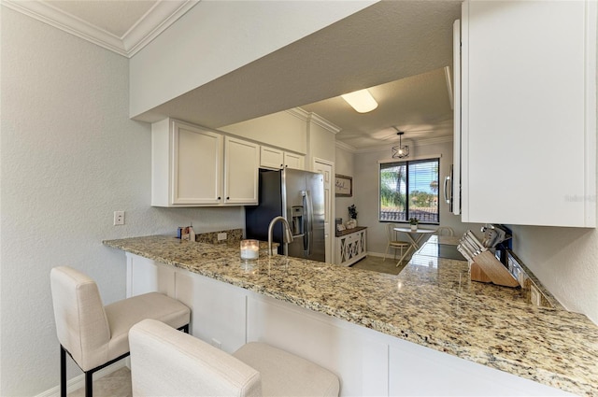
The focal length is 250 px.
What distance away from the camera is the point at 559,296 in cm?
91

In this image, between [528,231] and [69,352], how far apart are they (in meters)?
2.51

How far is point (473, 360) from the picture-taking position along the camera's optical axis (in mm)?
580

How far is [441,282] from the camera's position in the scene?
129 cm

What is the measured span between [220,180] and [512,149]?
228 centimetres

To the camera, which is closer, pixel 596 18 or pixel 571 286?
pixel 596 18

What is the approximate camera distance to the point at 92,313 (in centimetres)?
114

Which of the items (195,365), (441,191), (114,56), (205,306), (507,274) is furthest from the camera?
(441,191)

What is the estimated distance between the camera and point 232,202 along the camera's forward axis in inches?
104

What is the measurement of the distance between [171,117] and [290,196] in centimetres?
140

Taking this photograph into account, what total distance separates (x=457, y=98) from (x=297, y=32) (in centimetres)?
69

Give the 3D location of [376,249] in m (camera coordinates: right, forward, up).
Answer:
(1.84, 5.90, -1.22)

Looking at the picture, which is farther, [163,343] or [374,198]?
[374,198]

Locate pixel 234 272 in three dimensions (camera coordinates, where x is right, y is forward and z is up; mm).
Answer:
(-297, 1149, -343)

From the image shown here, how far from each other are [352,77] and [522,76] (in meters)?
0.78

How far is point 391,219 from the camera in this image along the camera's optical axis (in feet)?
18.9

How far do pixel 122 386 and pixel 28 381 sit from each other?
553mm

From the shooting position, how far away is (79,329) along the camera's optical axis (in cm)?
114

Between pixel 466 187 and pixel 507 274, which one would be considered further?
pixel 507 274

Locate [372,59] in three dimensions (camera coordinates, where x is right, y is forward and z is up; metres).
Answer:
(0.35, 1.18, 0.66)

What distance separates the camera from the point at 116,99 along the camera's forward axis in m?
2.04

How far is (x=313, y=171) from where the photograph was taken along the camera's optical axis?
3.78m

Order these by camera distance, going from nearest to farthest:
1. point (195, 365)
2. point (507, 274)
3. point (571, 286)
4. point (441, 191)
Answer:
point (195, 365) → point (571, 286) → point (507, 274) → point (441, 191)
